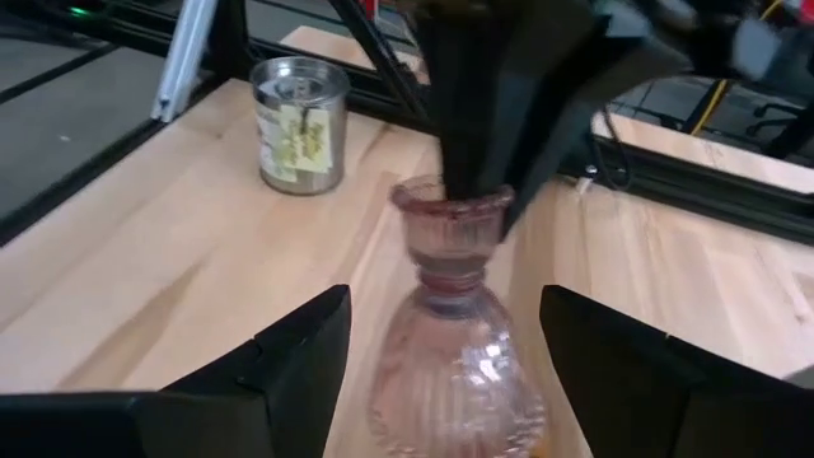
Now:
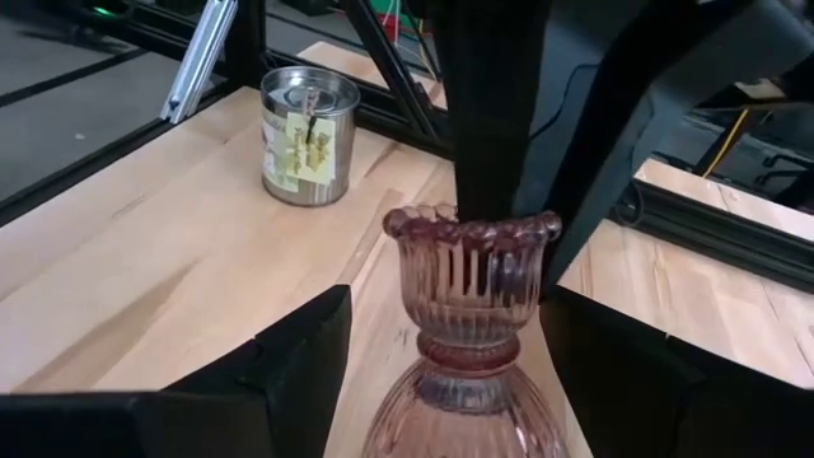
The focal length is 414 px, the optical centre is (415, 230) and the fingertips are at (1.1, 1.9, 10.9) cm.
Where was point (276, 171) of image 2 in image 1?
[273, 163]
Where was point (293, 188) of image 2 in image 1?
[291, 179]
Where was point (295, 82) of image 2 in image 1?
[284, 73]
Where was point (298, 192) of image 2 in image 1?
[297, 182]
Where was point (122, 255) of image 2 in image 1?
[133, 258]
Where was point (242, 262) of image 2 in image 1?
[249, 256]
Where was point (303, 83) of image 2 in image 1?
[292, 73]
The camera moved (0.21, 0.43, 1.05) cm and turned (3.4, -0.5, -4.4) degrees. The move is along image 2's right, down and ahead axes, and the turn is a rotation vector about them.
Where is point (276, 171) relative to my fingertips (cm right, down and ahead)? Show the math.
Same point in image 1: (273, 163)
Lens distortion: small
Without the rotation = (273, 163) rotated by (-3.4, 0.5, 4.4) degrees = (283, 178)
Parallax in x = 283 - 276 = 7 px, too small to triangulate
Depth by eye ~ 32.7 cm
Right of the camera = (x - centre x) * depth / focal length = (276 - 415) * 32.7 / 414 = -11.0 cm
Down from the camera = (y - centre y) * depth / focal length = (171 - 230) * 32.7 / 414 = -4.7 cm
From the fingertips = (right, down, depth) - fingertips = (-11.0, -4.7, 32.7) - (1.1, 1.9, 10.9) = (-12.1, -6.6, 21.8) cm
Between the fingers? no
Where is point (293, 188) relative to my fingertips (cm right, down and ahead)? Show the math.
Same point in image 1: (291, 179)
Lens distortion: small
Without the rotation = (291, 179) rotated by (-3.4, 0.5, 4.4) degrees = (299, 195)
Parallax in y = 195 - 188 = 7 px, too small to triangulate
Depth by eye ~ 33.3 cm
Right of the camera = (x - centre x) * depth / focal length = (293 - 415) * 33.3 / 414 = -9.8 cm
Down from the camera = (y - centre y) * depth / focal length = (188 - 230) * 33.3 / 414 = -3.4 cm
From the fingertips = (right, down, depth) - fingertips = (-9.8, -3.4, 33.3) - (1.1, 1.9, 10.9) = (-10.9, -5.3, 22.4) cm
Between the fingers? no
